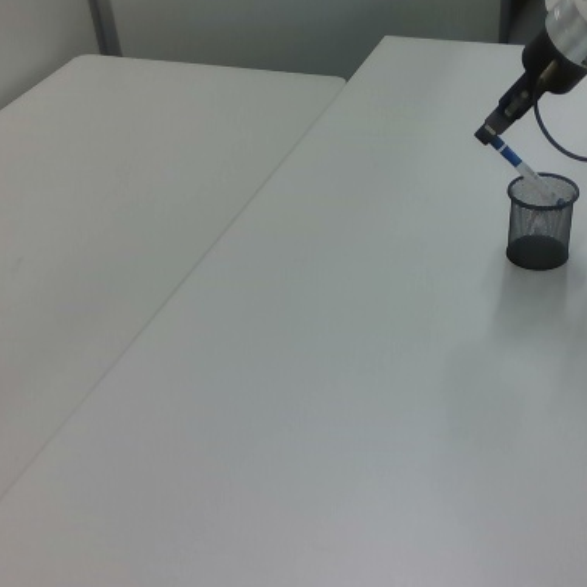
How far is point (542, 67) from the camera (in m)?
1.07
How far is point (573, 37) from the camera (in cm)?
102.0
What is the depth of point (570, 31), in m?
1.02
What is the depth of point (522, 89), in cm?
109.8
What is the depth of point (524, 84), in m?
1.09
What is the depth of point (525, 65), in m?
1.09
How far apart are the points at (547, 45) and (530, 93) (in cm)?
6.0
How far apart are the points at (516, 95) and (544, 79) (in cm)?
3.9
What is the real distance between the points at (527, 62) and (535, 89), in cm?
3.1
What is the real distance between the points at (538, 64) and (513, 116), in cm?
6.5
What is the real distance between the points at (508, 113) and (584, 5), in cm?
15.2
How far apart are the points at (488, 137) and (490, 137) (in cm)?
0.2
